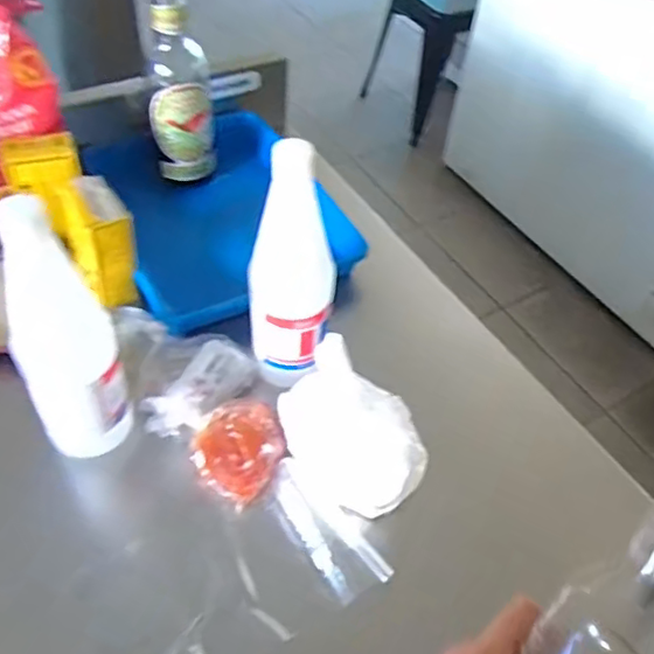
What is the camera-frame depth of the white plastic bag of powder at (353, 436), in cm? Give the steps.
Opposite edges: (297, 380), (409, 495)
Actual size across the view ~ 13.5 cm
Apparent size = sqrt((409 - 297)**2 + (495 - 380)**2) = 161 px
Focal length ~ 680 px
Depth = focal length * actual size / apparent size = 680 * 13.5 / 161 = 57.0 cm
